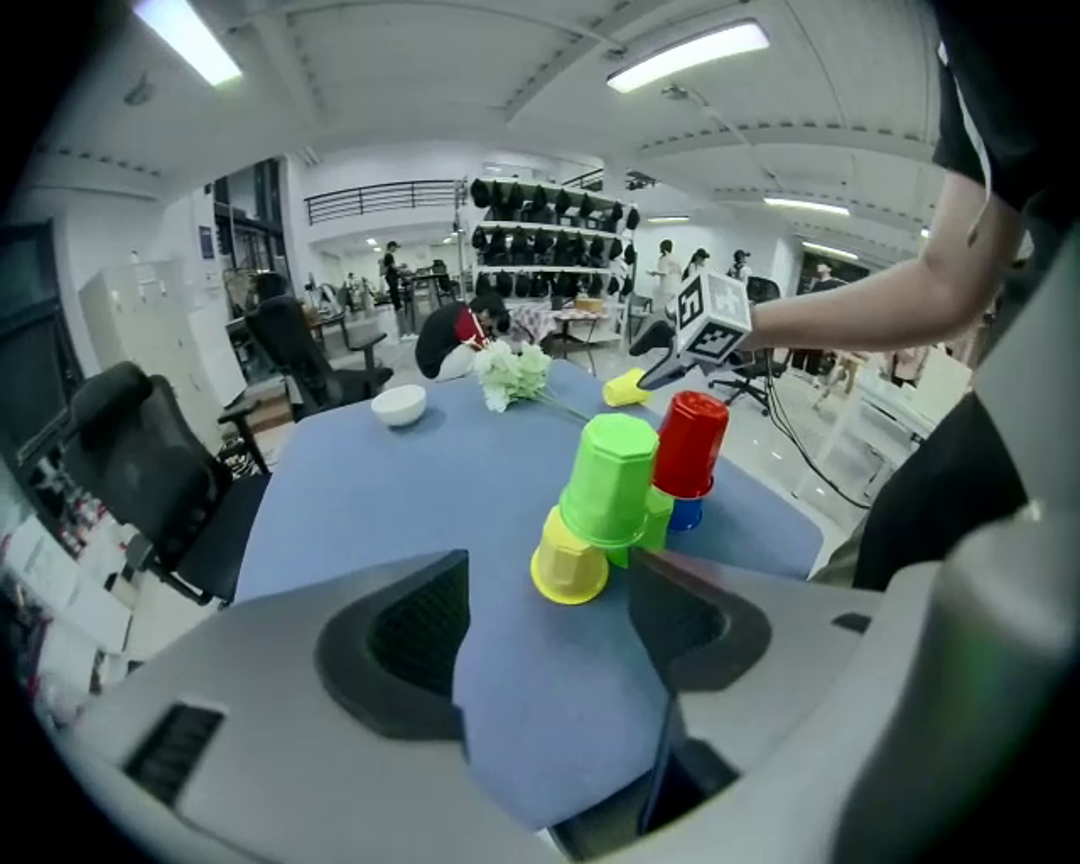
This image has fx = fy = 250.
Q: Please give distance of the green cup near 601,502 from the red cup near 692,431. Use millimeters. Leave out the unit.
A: 98
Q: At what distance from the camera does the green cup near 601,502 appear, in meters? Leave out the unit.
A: 0.160
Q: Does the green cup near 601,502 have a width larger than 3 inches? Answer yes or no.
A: No
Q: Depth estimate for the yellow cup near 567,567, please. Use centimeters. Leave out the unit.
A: 18.2
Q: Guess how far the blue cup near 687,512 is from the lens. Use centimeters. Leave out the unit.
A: 25.0
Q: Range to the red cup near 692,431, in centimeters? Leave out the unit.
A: 18.9
